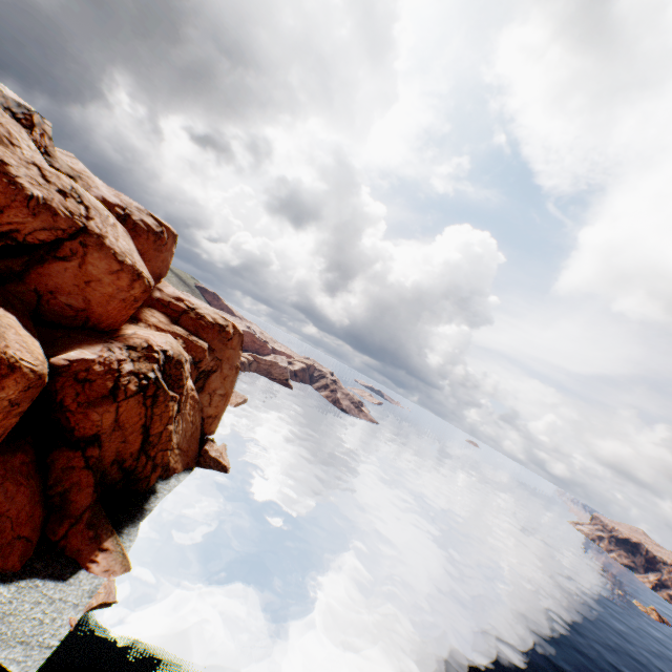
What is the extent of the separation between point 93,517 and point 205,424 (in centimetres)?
2914

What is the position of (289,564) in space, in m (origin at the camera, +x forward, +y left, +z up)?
(39.16, 5.45, -26.61)

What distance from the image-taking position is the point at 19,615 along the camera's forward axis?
21000mm

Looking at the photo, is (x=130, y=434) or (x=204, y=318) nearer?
(x=130, y=434)

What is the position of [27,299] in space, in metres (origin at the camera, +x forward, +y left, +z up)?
(30.70, 28.16, 3.31)

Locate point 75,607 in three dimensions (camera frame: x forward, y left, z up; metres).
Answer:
(23.58, 18.31, -19.05)

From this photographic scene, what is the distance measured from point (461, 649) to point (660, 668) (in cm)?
5995

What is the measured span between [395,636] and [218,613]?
20658 mm

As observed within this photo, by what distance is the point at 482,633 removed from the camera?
4588cm

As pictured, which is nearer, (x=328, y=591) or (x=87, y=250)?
(x=87, y=250)

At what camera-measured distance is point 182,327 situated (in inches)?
2089

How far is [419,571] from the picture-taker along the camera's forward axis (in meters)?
52.7

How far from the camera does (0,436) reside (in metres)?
24.0

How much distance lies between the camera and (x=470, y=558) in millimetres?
68125

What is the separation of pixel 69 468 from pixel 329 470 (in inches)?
2084

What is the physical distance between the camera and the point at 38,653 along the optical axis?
20359mm

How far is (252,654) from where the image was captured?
27.1 metres

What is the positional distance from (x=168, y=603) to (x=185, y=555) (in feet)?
17.5

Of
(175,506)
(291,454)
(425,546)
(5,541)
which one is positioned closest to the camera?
(5,541)

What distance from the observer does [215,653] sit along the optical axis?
25766mm

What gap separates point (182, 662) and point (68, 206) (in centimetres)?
3866

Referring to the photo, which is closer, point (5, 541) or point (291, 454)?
point (5, 541)

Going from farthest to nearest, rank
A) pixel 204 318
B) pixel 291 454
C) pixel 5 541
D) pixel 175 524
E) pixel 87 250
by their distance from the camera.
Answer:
pixel 291 454, pixel 204 318, pixel 175 524, pixel 87 250, pixel 5 541
